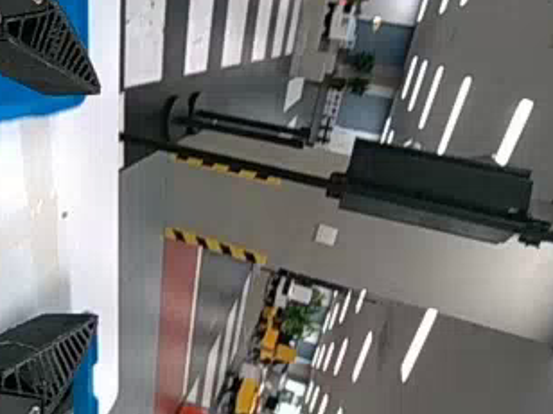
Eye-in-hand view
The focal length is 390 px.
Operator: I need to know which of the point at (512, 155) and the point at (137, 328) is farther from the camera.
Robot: The point at (512, 155).
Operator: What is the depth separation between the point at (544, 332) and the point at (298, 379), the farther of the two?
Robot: 8.12 m.
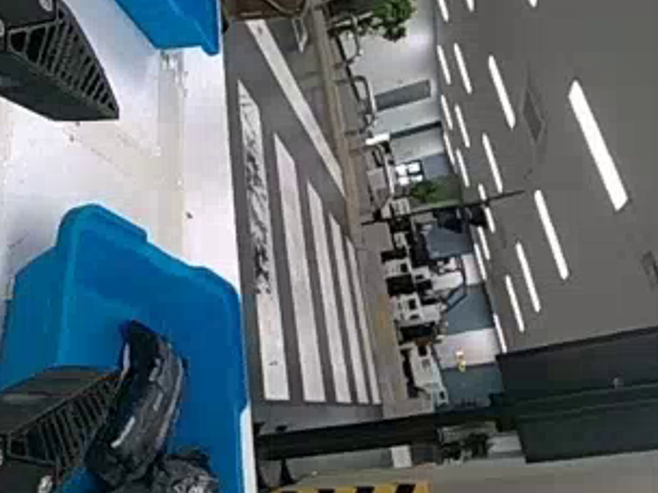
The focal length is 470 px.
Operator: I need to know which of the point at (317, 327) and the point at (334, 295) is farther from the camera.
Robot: The point at (334, 295).
